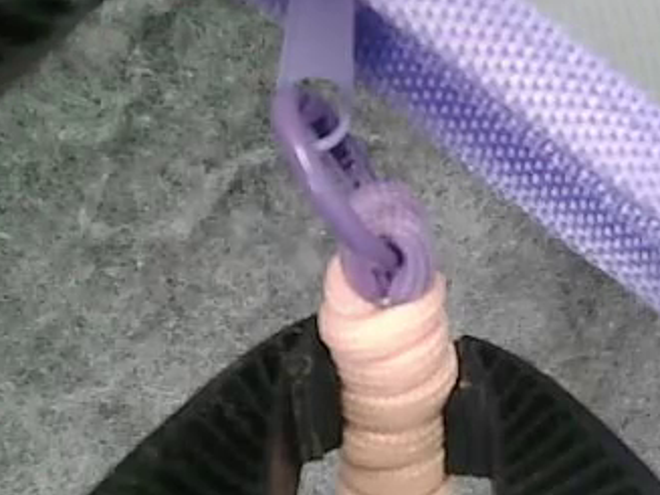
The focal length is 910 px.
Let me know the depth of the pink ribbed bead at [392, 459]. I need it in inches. around 4.5 inches
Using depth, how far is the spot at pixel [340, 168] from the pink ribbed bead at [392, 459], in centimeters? around 3.7 centimeters
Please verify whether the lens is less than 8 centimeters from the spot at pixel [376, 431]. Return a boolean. false
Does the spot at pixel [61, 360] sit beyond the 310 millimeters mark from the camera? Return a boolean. false
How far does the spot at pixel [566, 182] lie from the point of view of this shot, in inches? around 4.3 inches
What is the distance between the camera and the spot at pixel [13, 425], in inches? around 8.6 inches
